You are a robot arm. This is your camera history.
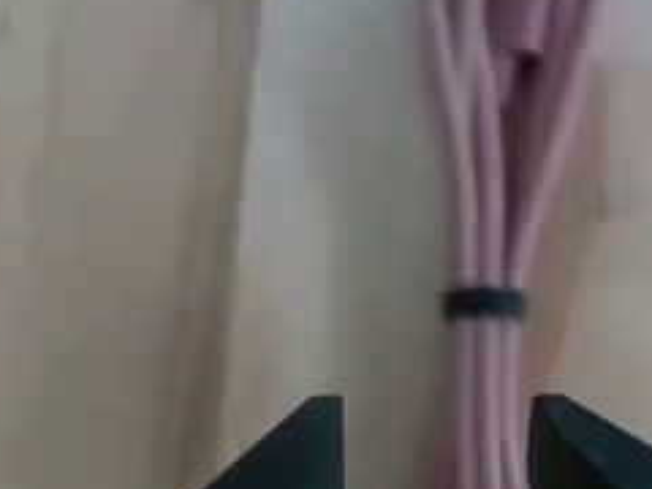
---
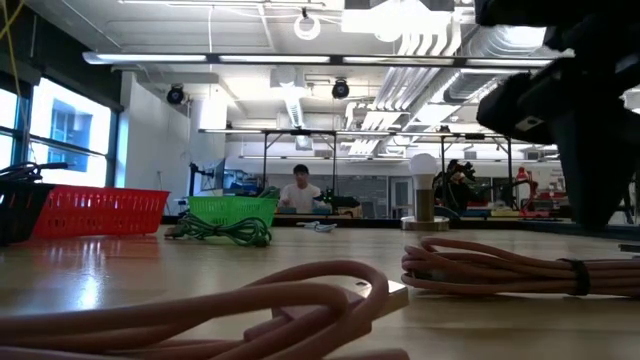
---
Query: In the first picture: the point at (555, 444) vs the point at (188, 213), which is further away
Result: the point at (188, 213)
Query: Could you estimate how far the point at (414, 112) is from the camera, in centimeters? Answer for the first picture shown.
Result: around 14 centimetres
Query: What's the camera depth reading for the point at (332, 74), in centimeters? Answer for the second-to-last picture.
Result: around 15 centimetres
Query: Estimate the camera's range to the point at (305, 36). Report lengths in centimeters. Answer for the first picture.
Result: around 15 centimetres
